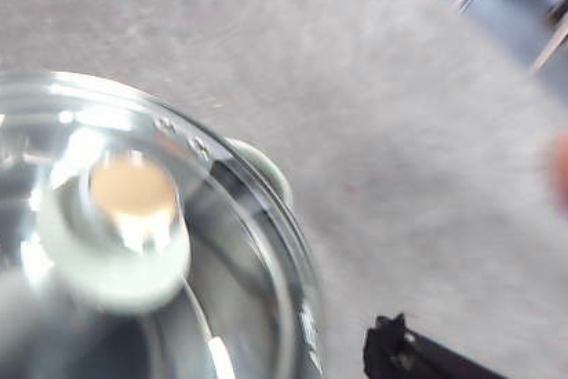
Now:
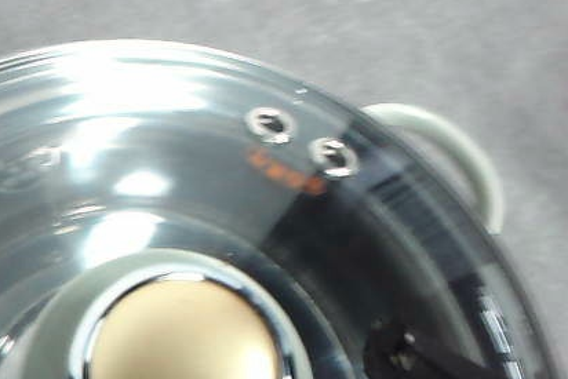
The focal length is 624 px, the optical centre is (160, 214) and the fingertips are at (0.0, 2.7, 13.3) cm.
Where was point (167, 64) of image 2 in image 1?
[102, 93]
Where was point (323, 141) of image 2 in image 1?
[193, 137]
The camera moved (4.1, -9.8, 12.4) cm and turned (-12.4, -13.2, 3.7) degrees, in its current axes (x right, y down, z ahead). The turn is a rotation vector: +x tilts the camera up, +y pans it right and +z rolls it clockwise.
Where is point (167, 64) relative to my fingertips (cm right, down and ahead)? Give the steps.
Match in image 1: (102, 93)
Lens distortion: small
Without the rotation = (102, 93) rotated by (12.4, 13.2, -3.7) degrees = (235, -57)
Shift in y = -57 - 64 = -121 px
Pixels from centre = -57 - 214 = -271 px
Depth = (focal length * move down - pixels from centre * move ahead) / shift = (624 * (-9.8) - (-271) * 12.4) / (-121) = (-6115.2 - (-3360.4)) / (-121) = -2754.8 / (-121) = 22.8 cm
Right of the camera = (x - centre x) * depth / focal length = (167 - 160) * 22.8 / 624 = 0.3 cm
Down from the camera = (y - centre y) * depth / focal length = (64 - 214) * 22.8 / 624 = -5.5 cm
From the fingertips = (right, down, depth) - fingertips = (0.3, -5.5, 22.8) - (0.0, 2.7, 13.3) = (0.3, -8.2, 9.5) cm
Between the fingers? no
